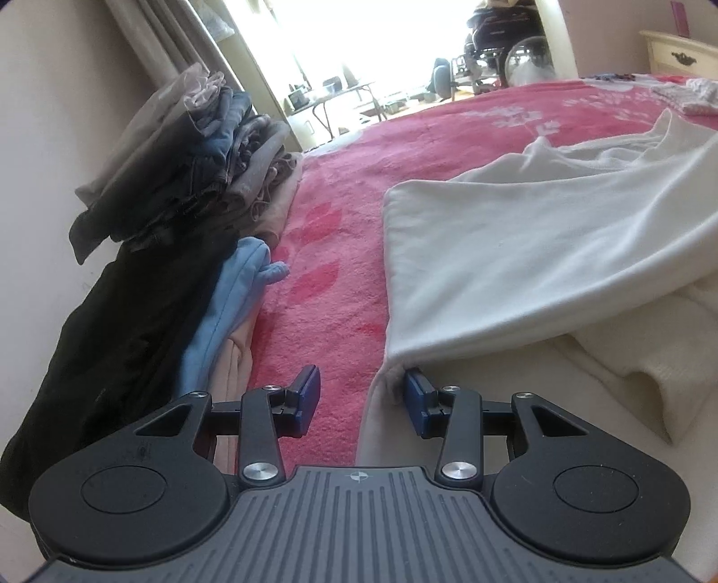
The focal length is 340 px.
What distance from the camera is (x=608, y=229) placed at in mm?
152

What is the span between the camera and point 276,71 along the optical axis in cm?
162.1

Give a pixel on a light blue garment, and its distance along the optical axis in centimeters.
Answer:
(229, 305), 20.4 centimeters

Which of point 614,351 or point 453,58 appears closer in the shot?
point 614,351

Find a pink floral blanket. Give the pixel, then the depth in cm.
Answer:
(359, 189), 36.2 cm

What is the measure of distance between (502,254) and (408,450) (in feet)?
0.39

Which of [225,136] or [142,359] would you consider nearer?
[142,359]

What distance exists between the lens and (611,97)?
0.33 metres

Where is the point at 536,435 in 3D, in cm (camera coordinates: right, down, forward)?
(4.2, 3.4, 6.8)

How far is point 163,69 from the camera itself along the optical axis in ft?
3.14

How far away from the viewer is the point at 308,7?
1.89 m

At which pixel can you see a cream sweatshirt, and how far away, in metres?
(538,250), 0.170 metres

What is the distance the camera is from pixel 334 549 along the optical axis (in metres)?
0.04

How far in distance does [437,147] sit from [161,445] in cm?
39.9

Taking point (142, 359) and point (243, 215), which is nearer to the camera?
point (142, 359)

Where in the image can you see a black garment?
(125,323)

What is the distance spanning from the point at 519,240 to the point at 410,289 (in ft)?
0.24

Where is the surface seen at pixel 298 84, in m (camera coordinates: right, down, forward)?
(-0.416, -1.370, 1.869)

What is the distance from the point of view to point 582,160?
0.788ft

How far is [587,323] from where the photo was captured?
0.12 meters

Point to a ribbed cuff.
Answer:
(650,390)

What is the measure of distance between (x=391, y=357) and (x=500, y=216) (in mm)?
125
